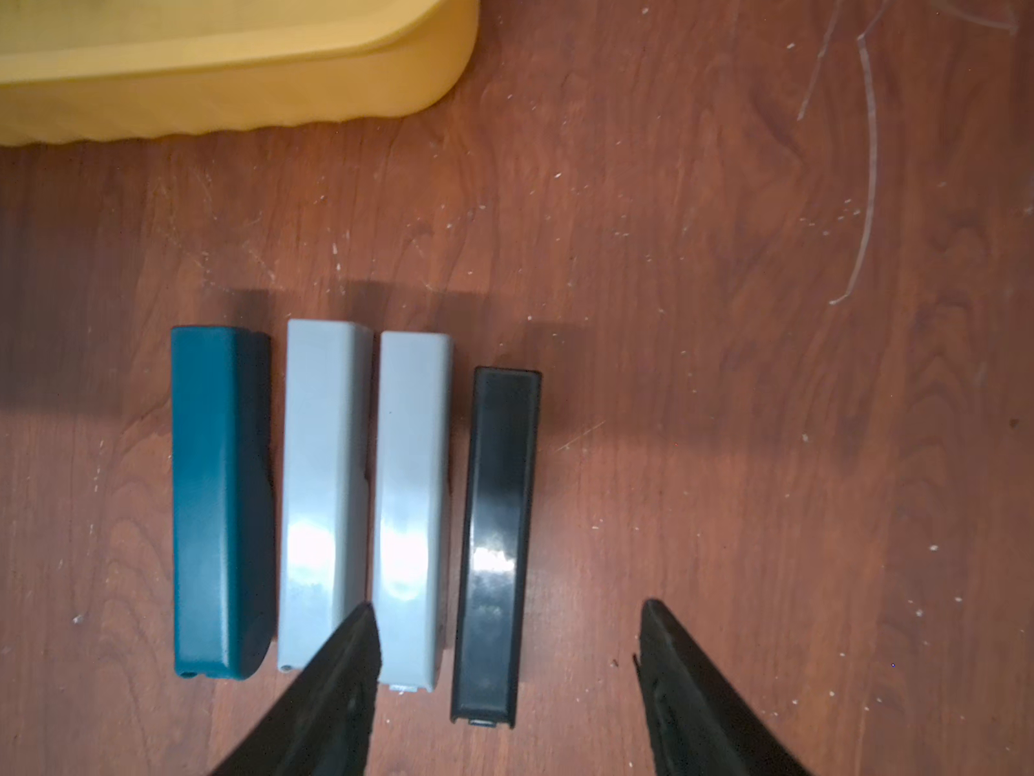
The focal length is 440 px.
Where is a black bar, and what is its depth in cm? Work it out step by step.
Pixel: (505, 392)
Opposite edges: (483, 725), (508, 370)
Size in the image = √((508 − 483)² + (725 − 370)²) = 356 px
Real size ≈ 13.1 cm
Depth = focal length × real size ÷ size in the image = 440 × 13.1 ÷ 356 = 16.2 cm
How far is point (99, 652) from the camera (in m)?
0.208
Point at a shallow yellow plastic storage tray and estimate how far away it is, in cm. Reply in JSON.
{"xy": [26, 71], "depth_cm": 13.6}
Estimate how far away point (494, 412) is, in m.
0.165
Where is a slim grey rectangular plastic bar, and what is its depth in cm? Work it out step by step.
Pixel: (414, 357)
Opposite edges: (404, 691), (416, 333)
Size in the image = √((416 − 404)² + (691 − 333)²) = 358 px
Real size ≈ 13.2 cm
Depth = focal length × real size ÷ size in the image = 440 × 13.2 ÷ 358 = 16.2 cm
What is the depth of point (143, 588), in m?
0.208
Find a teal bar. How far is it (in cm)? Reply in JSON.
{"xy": [220, 359], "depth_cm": 17.7}
